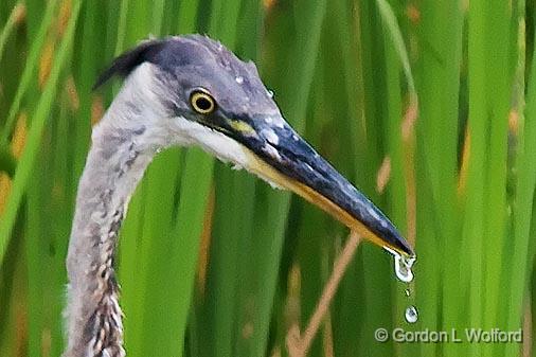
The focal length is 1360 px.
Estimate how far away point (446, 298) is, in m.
0.857
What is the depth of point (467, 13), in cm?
84.4
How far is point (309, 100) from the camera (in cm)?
83.9
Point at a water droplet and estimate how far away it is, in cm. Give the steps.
Pixel: (403, 265)
Endpoints: (388, 247), (410, 282)
Size in the image = √((410 − 388)² + (282 − 247)²) = 41 px
Actual size ≈ 2.6 cm
Depth = focal length × actual size / size in the image = 1360 × 2.6 / 41 = 86.2 cm
